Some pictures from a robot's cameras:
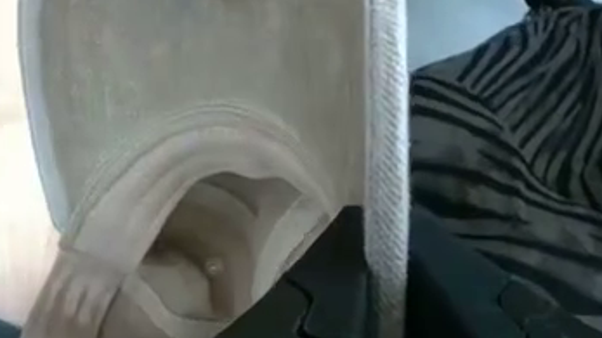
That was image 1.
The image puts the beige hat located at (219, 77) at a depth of 15 cm.
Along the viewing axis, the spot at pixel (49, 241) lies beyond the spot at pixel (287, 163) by 14 cm.
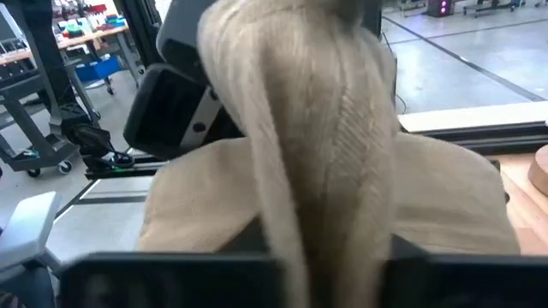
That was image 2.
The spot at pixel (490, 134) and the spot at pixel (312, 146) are 60 cm apart.
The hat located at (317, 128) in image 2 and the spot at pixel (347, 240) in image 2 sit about 3 cm from each other.
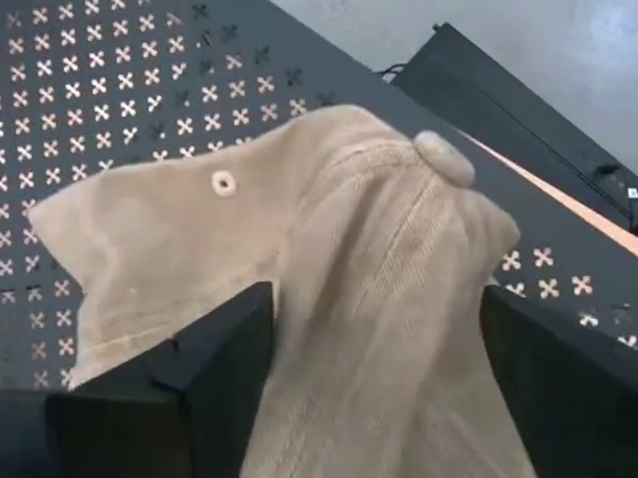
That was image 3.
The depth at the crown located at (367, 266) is 11 cm.
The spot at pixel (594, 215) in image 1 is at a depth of 61 cm.
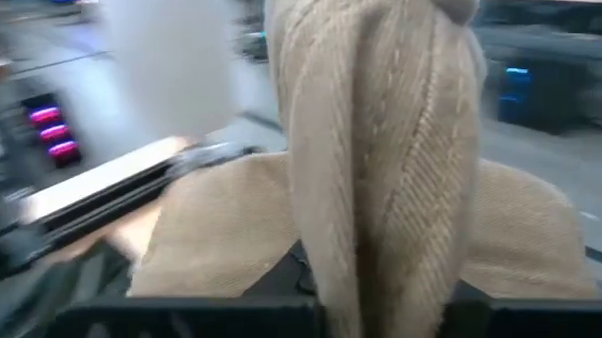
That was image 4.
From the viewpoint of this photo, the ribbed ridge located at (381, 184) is 6 cm away.
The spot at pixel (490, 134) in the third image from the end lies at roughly 52 cm from the camera.
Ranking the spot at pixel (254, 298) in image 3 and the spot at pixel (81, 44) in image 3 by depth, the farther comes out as the spot at pixel (81, 44) in image 3.
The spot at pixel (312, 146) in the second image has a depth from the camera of 7 cm.
